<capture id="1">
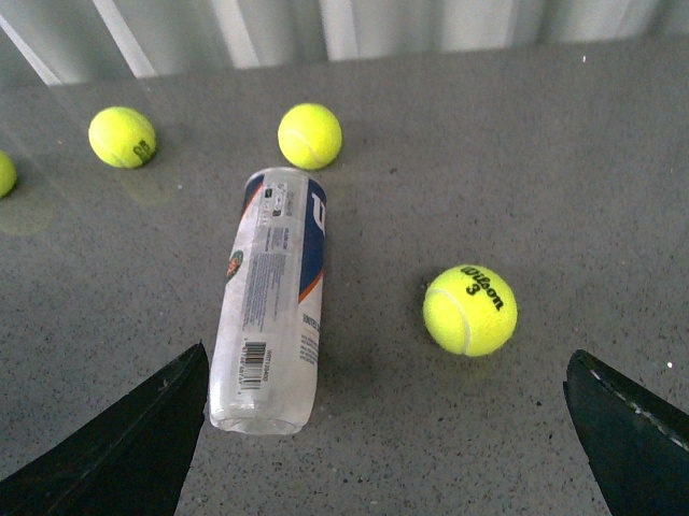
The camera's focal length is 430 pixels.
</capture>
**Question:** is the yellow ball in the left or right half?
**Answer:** right

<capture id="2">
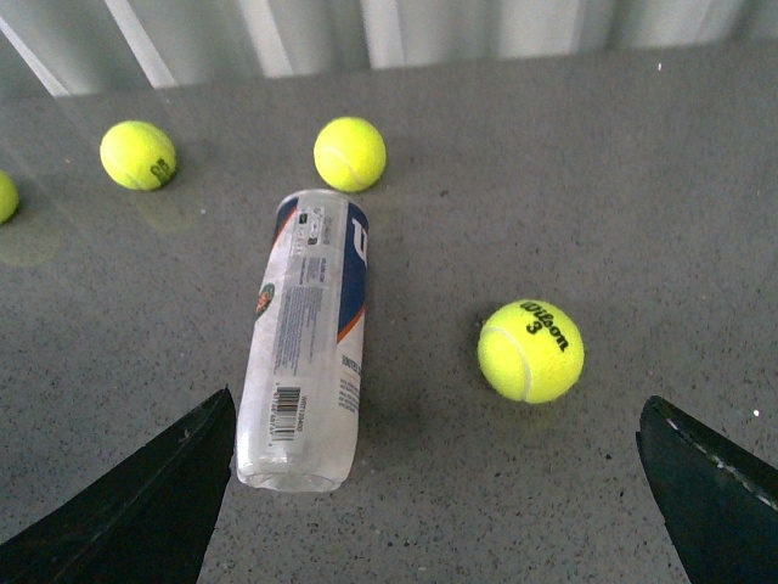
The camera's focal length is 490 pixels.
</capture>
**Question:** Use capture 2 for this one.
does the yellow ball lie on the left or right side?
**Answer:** right

